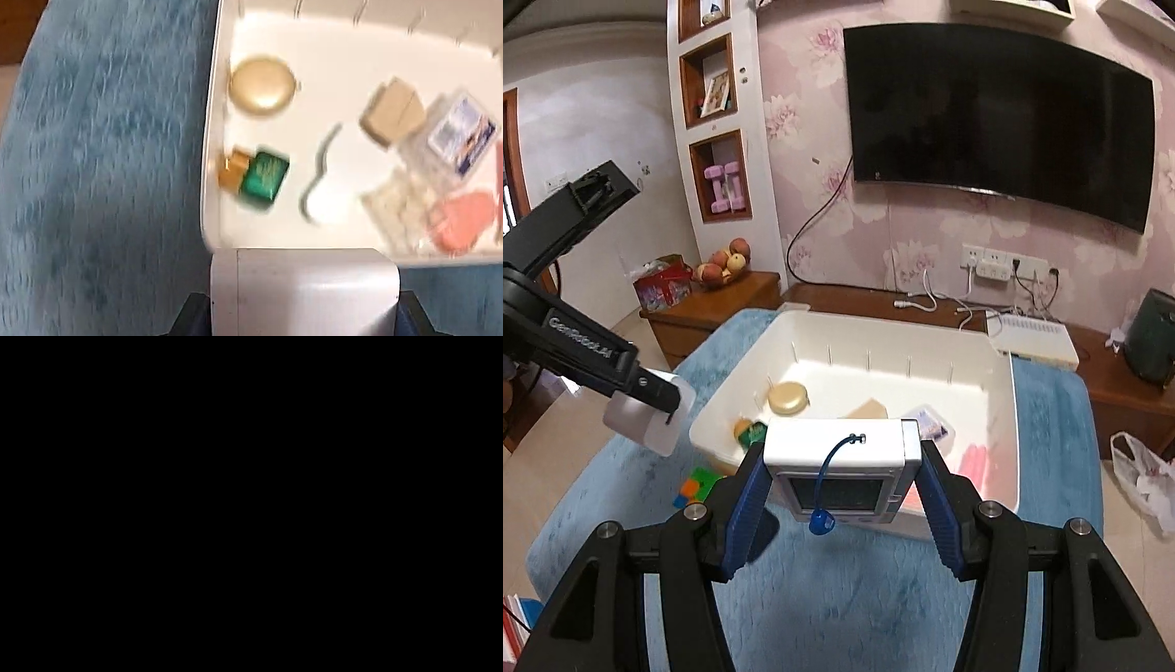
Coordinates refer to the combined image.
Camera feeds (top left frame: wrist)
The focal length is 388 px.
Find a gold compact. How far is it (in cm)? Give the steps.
Position in the image: (263, 86)
Edge pixels: (231, 101), (292, 71)
Apparent span = √((292 − 231)² + (101 − 71)²) = 68 px
True span ≈ 5.6 cm
Depth = focal length × true span ÷ apparent span = 388 × 5.6 ÷ 68 = 32.0 cm
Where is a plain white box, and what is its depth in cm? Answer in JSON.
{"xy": [302, 335], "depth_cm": 10.6}
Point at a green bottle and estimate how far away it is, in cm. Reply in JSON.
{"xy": [263, 178], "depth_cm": 26.8}
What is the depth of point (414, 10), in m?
0.328
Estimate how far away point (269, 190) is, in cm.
26.7
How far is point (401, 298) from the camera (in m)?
0.111
